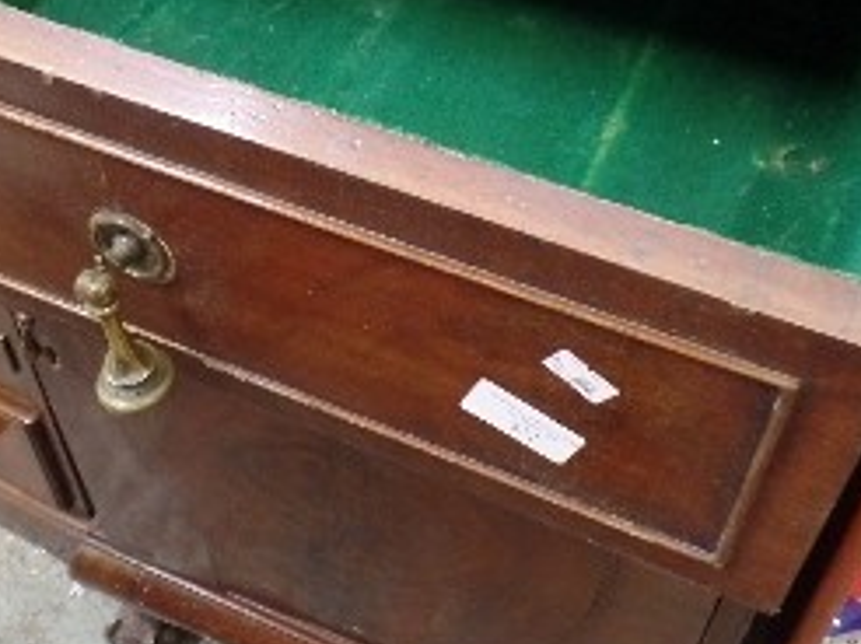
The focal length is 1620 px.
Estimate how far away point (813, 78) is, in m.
0.670
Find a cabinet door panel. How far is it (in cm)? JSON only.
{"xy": [372, 544], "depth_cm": 74.2}
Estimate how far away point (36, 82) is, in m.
0.528
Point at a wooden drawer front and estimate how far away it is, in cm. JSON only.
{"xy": [288, 299], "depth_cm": 55.8}
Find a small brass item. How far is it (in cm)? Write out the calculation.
Position in the image: (103, 302)
Endpoints: (117, 211), (131, 411)
Size in pixels = sqrt((131 - 117)^2 + (411 - 211)^2) = 200 px
True size: about 7.2 cm
Distance from the camera = focal length * true size / size in pixels = 1620 * 7.2 / 200 = 58.3 cm
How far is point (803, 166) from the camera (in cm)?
63.7
